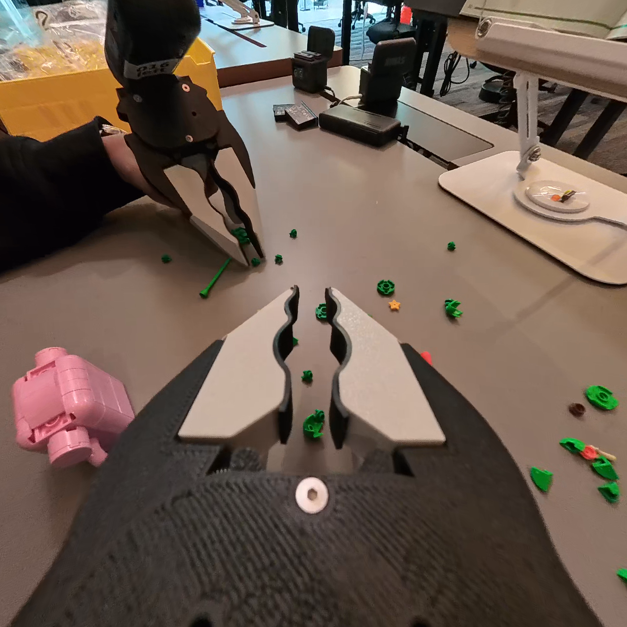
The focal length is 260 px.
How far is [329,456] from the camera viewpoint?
16.5 cm

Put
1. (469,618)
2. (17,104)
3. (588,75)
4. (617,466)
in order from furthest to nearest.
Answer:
(17,104) > (588,75) > (617,466) > (469,618)

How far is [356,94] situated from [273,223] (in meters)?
0.46

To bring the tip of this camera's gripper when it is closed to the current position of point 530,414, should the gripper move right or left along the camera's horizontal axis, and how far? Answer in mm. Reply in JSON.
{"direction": "right", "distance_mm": 145}

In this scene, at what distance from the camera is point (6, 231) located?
0.827ft

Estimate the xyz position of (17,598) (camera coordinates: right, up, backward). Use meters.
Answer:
(-0.148, -0.143, -0.132)

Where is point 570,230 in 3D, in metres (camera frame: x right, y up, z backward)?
(0.271, 0.088, -0.277)

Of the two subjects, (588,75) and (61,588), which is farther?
(588,75)

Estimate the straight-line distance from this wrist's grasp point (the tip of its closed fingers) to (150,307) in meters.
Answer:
0.17

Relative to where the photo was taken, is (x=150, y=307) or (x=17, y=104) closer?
(x=150, y=307)

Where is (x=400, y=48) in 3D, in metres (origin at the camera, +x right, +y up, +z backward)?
(0.148, 0.450, -0.447)

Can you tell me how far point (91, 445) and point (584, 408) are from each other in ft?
0.98

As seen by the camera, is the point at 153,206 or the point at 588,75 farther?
the point at 153,206

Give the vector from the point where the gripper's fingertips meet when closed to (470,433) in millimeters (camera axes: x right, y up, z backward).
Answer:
(39, -44, 87)

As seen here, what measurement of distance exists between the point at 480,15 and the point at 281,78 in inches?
22.35

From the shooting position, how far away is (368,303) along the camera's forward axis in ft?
0.77

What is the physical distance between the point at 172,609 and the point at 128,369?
0.677ft

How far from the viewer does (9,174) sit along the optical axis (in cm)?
23.9

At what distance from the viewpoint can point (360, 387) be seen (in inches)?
3.02

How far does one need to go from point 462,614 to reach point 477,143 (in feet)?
1.75

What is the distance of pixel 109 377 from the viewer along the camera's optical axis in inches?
7.20

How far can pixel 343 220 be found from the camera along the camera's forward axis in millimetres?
307

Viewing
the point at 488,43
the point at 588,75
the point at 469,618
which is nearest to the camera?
the point at 469,618

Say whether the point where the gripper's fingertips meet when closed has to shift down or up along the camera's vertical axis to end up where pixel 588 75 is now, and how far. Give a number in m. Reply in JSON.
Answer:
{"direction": "up", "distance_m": 0.154}

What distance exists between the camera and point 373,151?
40.4cm

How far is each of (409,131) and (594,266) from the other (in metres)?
0.34

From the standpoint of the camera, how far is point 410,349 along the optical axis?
0.298 feet
